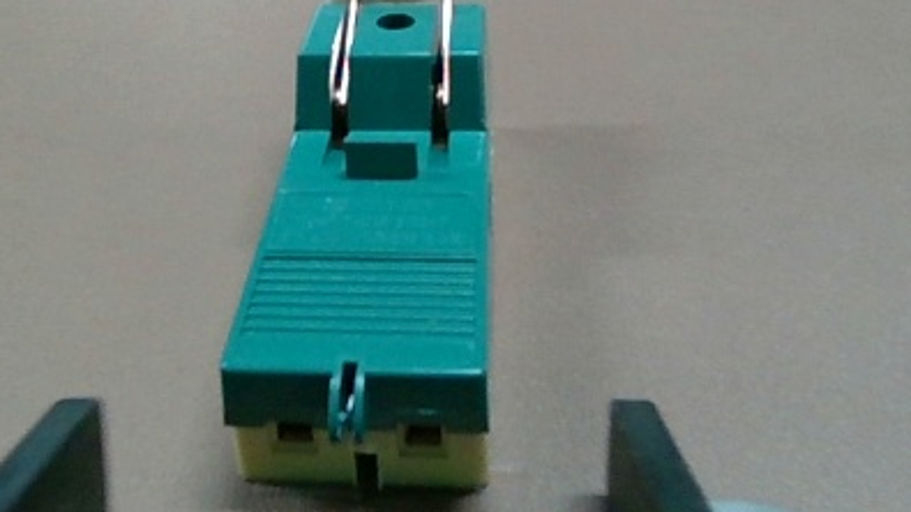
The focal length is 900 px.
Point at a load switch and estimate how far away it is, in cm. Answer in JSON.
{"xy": [363, 294], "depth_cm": 15.5}
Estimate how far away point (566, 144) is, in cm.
24.9
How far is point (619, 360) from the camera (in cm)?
18.0
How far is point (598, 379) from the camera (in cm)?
17.6
